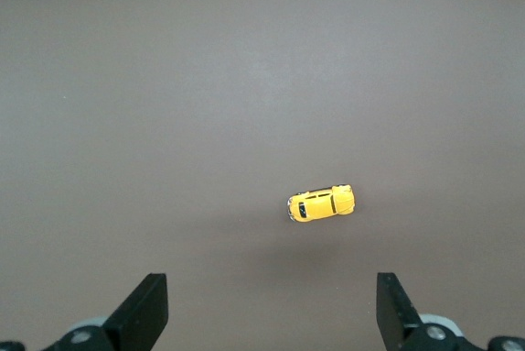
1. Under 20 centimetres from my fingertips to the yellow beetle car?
No
